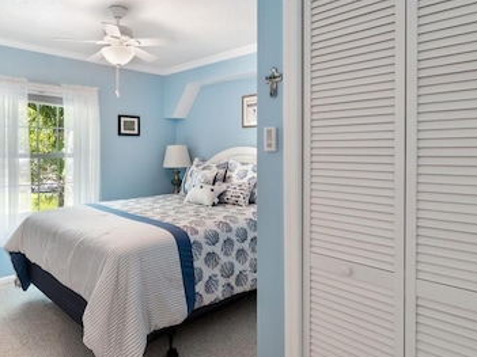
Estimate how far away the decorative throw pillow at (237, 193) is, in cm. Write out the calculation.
Edges: (220, 194), (251, 194)
Real size ≈ 30.1 cm
Size in pixels = 251 - 220 = 31 px
Focal length ≈ 360 px
Distance from the camera = focal length × real size / size in pixels = 360 × 30.1 / 31 = 349.5 cm
